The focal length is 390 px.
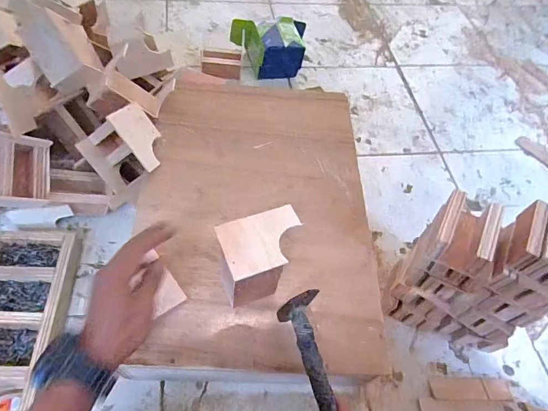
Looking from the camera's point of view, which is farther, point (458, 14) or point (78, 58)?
point (458, 14)

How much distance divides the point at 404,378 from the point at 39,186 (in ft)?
2.109

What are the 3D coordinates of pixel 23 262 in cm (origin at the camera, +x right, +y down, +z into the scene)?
(-40.5, 9.2, 59.9)

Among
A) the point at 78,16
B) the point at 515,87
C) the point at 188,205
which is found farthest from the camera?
the point at 515,87

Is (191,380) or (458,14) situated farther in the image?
(458,14)

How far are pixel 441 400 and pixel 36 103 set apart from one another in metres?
0.771

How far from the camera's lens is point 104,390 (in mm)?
329

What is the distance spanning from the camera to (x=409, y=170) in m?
0.845

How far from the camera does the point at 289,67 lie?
91.6cm

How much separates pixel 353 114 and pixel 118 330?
0.735 meters

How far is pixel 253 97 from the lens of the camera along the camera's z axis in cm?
74.6

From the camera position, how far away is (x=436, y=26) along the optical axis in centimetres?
114.1

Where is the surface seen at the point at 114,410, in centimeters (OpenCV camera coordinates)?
(-22.5, 28.8, 52.8)

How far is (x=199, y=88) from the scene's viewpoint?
734mm

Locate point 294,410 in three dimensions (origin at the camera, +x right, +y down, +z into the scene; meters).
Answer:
(0.029, 0.296, 0.561)

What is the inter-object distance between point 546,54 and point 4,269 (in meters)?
1.409

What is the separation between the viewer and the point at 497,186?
2.783 ft

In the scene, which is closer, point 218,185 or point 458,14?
point 218,185

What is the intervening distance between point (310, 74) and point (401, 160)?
1.043ft

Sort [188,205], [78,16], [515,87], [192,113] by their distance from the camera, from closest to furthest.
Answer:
1. [188,205]
2. [192,113]
3. [78,16]
4. [515,87]

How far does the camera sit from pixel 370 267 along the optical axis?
1.817ft

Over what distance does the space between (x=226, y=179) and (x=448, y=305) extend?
38.0cm

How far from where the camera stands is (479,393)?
0.605m
